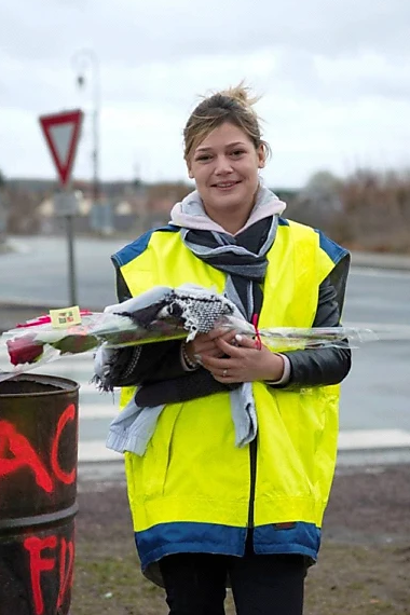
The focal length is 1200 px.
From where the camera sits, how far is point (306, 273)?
307 centimetres

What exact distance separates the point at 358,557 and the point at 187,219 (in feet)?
9.28

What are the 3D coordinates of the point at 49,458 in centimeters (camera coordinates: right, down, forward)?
(-41, 39, 312)

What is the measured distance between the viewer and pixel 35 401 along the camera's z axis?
3084 millimetres

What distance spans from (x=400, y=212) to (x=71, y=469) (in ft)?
124

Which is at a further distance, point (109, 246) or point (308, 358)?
point (109, 246)

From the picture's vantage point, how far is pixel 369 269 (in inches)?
1169

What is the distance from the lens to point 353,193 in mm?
41754

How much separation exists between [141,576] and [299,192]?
150 feet

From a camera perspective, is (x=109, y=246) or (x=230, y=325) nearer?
(x=230, y=325)

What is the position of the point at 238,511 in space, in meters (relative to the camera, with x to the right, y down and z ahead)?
(0.08, 0.50, 2.92)

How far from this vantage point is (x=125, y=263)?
309cm

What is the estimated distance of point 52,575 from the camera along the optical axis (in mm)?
3185

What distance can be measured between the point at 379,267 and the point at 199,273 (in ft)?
89.1

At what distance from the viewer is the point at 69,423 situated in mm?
3205

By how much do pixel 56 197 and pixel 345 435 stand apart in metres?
5.42

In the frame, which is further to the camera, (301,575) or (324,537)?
(324,537)

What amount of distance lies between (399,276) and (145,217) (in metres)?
43.0

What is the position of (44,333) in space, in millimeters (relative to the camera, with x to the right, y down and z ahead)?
(-390, 64, 2912)

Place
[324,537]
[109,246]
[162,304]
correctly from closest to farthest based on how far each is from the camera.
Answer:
[162,304] → [324,537] → [109,246]

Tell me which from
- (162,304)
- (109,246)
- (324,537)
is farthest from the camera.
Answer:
(109,246)

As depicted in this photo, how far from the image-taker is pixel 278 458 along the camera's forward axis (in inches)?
116

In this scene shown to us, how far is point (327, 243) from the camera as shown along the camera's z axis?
3.18 metres
